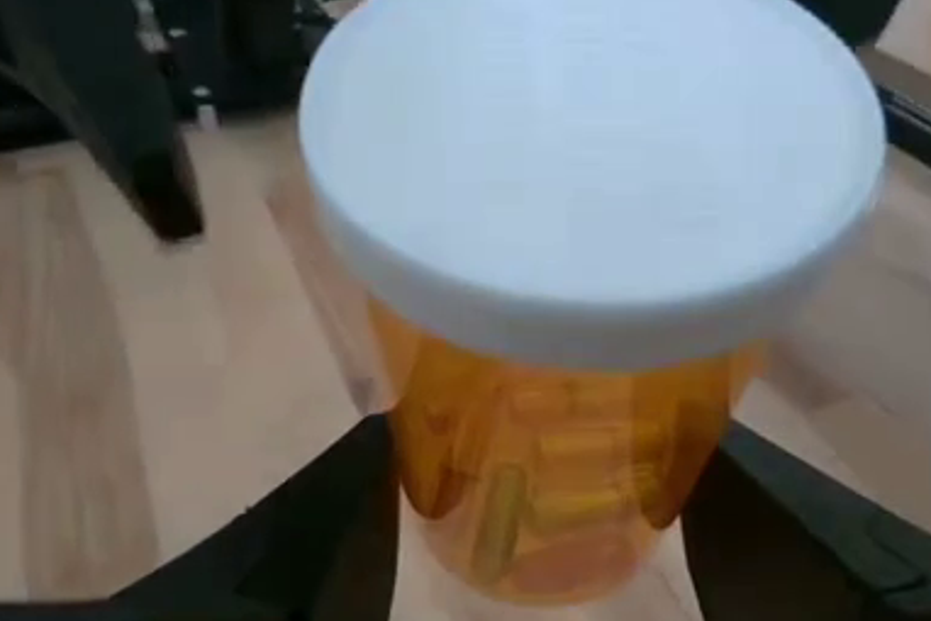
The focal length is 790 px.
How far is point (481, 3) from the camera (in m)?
0.070
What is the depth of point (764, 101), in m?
0.063
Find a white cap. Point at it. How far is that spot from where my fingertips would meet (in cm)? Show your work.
Where the fingertips would meet: at (528, 444), depth ≈ 10.9 cm
White cap: at (595, 125), depth ≈ 6.1 cm
Ahead = object depth - fingertip depth = 6.1 - 10.9 = -4.8 cm
Right of the fingertips ≈ 0.1 cm
Down from the fingertips ≈ -3.3 cm
Distance = √(ahead² + right² + down²) = √((-4.8)² + 0.1² + (-3.3)²) = 5.8 cm
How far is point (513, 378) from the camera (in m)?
0.063
